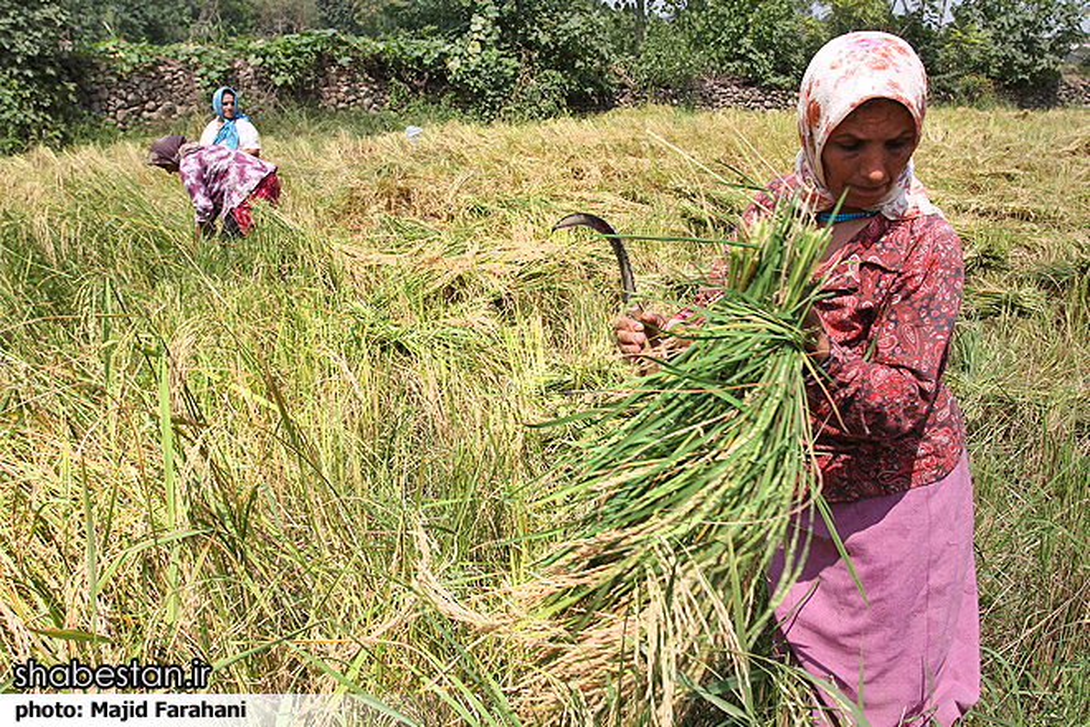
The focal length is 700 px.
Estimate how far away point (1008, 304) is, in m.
3.131
